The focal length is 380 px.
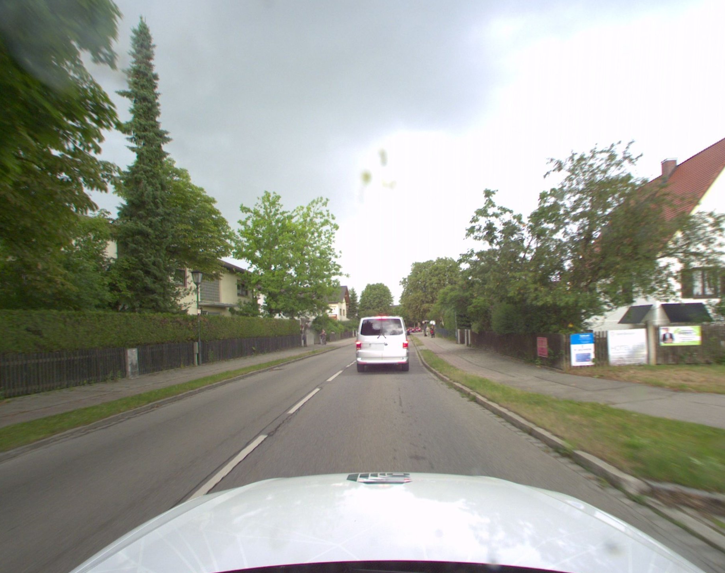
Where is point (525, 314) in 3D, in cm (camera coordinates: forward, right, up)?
(1358, 584, -101)

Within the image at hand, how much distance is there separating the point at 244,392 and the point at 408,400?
14.9 ft

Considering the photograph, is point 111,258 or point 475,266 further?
point 111,258

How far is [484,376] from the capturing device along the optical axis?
31.1 feet

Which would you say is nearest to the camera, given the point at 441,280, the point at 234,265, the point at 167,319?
the point at 167,319

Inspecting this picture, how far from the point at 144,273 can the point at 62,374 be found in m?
6.81

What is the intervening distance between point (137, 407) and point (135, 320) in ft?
20.8

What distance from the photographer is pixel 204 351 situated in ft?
58.4

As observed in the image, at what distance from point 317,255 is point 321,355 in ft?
40.2

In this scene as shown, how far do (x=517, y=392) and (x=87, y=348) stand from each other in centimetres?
1189

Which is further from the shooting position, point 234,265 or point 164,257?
point 234,265

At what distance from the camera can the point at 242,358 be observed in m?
20.7

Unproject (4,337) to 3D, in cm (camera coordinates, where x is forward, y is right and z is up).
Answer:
(918, -840, -121)

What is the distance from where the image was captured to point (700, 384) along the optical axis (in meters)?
7.21

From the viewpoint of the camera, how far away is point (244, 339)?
71.7 ft

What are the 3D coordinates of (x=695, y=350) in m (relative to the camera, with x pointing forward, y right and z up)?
(9.86, 8.84, -1.68)

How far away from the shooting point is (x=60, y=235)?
384 inches

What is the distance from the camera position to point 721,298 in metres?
10.2

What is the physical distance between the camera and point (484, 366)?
12346 millimetres

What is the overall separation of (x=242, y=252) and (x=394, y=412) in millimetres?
27743

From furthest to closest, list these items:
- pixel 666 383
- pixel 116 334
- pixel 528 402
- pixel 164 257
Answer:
pixel 164 257 → pixel 116 334 → pixel 666 383 → pixel 528 402

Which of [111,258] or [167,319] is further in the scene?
[111,258]

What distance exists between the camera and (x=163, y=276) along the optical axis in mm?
17175
